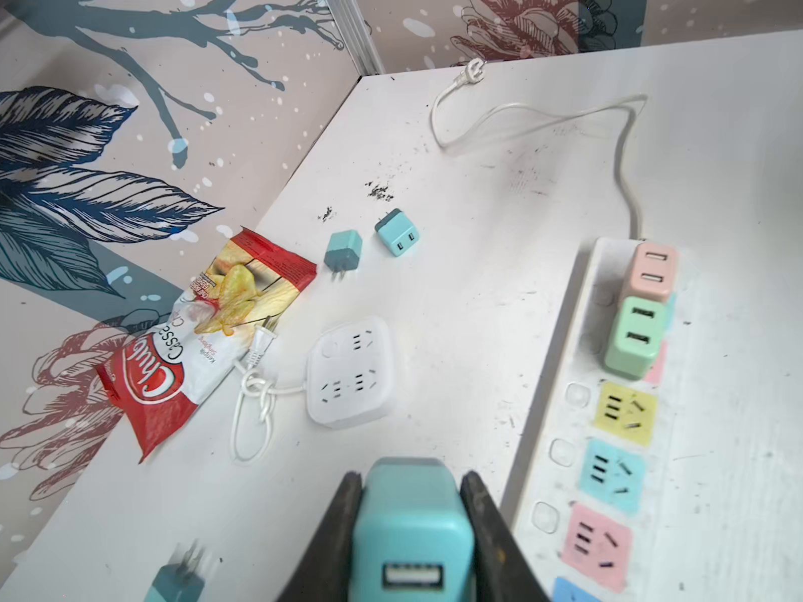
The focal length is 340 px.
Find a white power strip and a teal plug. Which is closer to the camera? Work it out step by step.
White power strip: pixel (350, 370), depth ≈ 34.3 cm
Teal plug: pixel (414, 532), depth ≈ 6.8 cm
Depths: 6.8 < 34.3
Answer: teal plug
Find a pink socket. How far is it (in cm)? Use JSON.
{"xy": [598, 544], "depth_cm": 21.4}
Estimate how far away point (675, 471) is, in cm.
24.1
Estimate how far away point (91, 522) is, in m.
0.412
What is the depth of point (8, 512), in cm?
42.8
